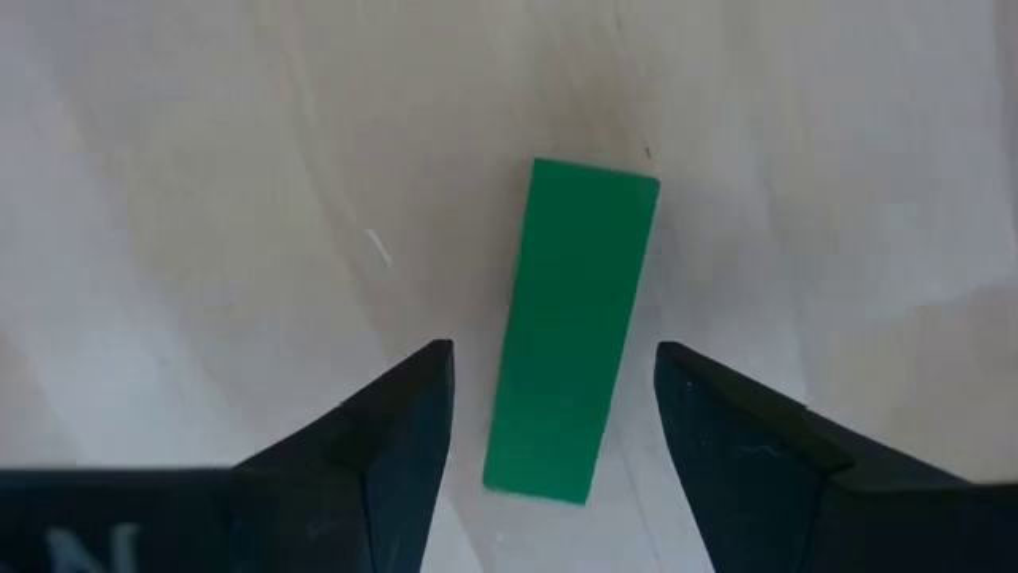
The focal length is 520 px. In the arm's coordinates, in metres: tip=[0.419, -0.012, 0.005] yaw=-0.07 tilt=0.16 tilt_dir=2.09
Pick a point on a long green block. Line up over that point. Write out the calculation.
Long green block: at (575, 327)
Going straight down, the gripper lands at: (556, 365)
Gap right in the picture ≈ 0.003 m
Gap up in the picture ≈ 0.009 m
Picture right, in the arm's axes = (cos(yaw), sin(yaw)) = (cos(-0.07), sin(-0.07)) = (0.998, -0.070)
Picture up, in the arm's axes = (-sin(yaw), cos(yaw)) = (0.070, 0.998)
Move = gap right * picture right + gap up * picture up = 0.003 * (0.998, -0.070) + 0.009 * (0.070, 0.998) = (0.004, 0.009) m
New position = tip + move = (0.419, -0.012) + (0.004, 0.009) = (0.423, -0.003) m
Distance to move = sqrt(0.004^2 + 0.009^2) = 0.010 m
Lined up before the move (within 0.02 m)? 0.010 < 0.02, so yes
